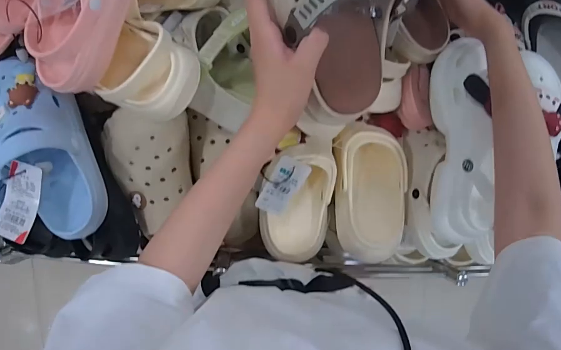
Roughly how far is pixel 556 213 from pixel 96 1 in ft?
1.493

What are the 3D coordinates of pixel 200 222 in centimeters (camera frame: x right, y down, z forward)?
(-6.7, 3.9, 31.6)

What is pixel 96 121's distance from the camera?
0.530 meters

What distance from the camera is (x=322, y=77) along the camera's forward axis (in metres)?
0.339

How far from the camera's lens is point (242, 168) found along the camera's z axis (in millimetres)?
324

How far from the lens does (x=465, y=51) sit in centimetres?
43.3

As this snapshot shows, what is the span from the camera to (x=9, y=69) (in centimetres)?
36.7

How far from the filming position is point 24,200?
0.342 m

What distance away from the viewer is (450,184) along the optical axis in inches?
17.35

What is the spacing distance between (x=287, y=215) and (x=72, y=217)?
11.17 inches

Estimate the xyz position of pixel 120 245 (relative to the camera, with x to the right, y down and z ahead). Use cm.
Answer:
(-20.5, 8.9, 45.7)

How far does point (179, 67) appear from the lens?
14.49 inches

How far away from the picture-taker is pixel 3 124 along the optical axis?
34.6 centimetres

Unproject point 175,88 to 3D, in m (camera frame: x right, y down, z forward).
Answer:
(-0.103, -0.088, 0.367)
